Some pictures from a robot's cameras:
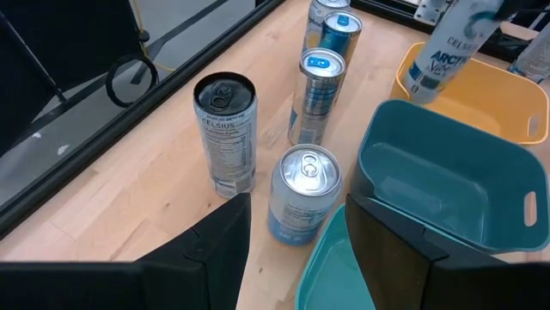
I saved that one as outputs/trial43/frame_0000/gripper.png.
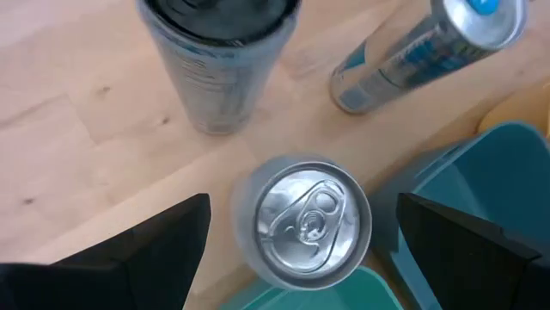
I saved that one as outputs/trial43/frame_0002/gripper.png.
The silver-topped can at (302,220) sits 121 millimeters from the camera.
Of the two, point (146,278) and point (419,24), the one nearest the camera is point (146,278).
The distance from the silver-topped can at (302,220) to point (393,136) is 188 millimeters.
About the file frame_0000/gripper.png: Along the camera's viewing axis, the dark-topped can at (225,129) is 244 millimeters out.
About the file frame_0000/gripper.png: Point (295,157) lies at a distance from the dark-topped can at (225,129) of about 67 millimeters.
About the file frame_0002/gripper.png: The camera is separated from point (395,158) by 269 millimeters.
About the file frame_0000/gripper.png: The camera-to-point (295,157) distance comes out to 257 millimeters.
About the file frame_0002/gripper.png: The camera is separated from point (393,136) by 271 millimeters.
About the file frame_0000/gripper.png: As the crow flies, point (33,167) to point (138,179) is 1373 millimeters.
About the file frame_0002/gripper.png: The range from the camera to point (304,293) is 236 millimeters.
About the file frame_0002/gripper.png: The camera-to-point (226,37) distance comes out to 87 millimeters.
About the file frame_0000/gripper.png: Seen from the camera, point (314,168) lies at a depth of 250 millimeters.
